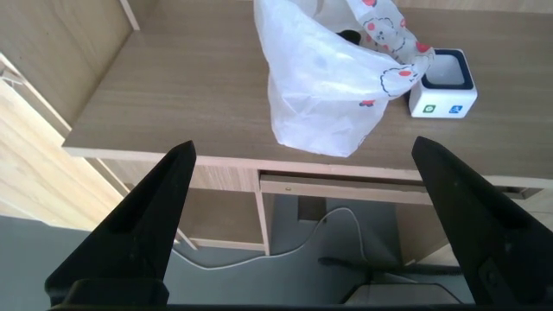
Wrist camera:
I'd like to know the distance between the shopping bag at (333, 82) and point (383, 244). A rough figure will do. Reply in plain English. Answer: It comes to 91 cm.
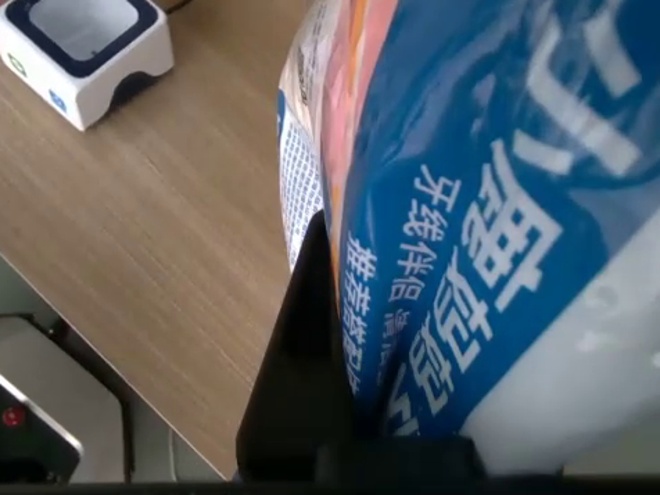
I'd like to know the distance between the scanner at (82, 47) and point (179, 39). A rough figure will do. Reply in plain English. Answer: It comes to 12 cm.
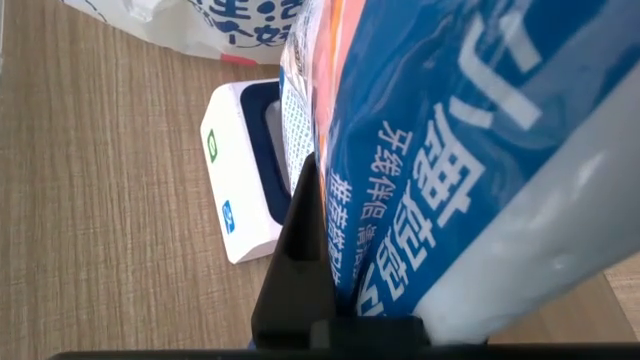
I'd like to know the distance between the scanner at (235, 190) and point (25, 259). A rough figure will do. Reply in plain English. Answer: It comes to 11 cm.
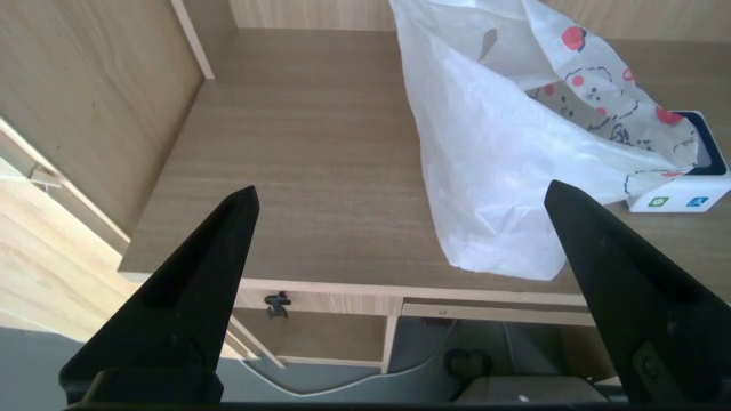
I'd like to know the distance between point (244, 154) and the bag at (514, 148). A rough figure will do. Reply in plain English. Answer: It comes to 35 cm.
